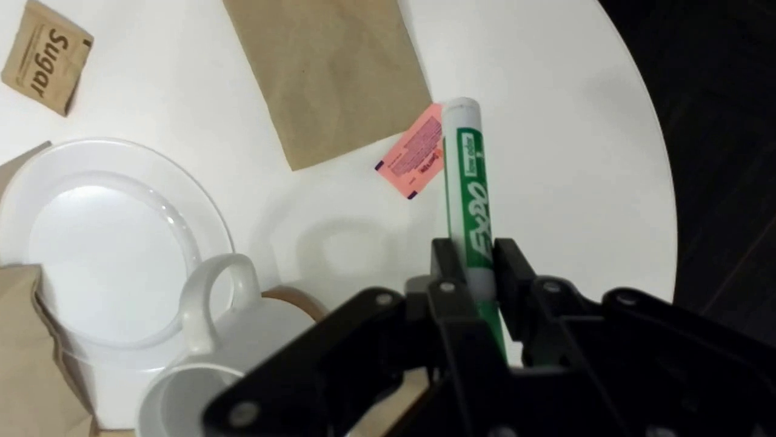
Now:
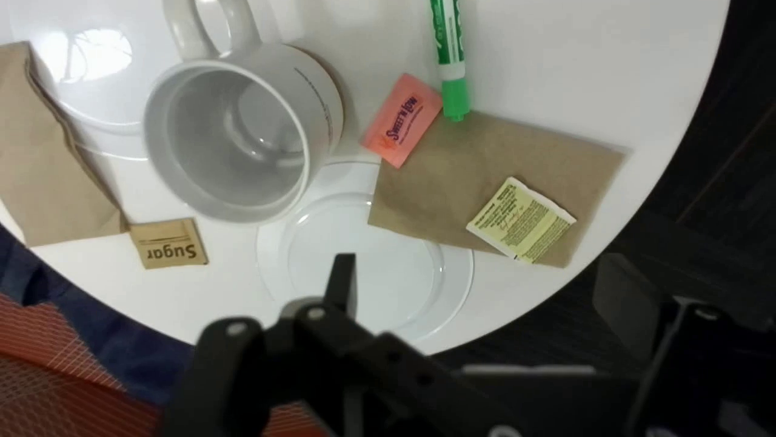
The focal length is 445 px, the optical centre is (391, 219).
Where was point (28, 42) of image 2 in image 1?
[40, 266]
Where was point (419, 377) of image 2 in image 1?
on the gripper
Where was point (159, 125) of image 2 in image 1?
[155, 402]
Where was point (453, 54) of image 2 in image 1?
hidden
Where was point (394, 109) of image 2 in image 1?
hidden
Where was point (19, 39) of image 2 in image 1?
[31, 261]
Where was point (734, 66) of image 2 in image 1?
[687, 238]
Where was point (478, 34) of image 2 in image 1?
hidden
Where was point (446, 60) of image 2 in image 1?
hidden
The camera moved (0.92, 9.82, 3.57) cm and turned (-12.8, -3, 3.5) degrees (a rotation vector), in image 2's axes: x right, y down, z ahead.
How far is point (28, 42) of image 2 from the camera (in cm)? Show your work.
Match in image 1: (40, 266)
Lens distortion: small
With the camera's turn undone = (40, 266) rotated by (12.8, 3, -3.5) degrees = (78, 186)
Disparity in y = 186 - 42 = 144 px
Pixels from centre = 186 - 219 = -33 px
Depth = (focal length × move down - pixels from centre × move ahead) / disparity = (445 × 9.82 - (-33) × 3.57) / 144 = (4369.9 - (-117.81)) / 144 = 4487.71 / 144 = 31.2 cm
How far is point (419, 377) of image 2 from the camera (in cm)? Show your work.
Match in image 1: it moves with the camera, so can't triangulate
Depth ≈ 8.5 cm
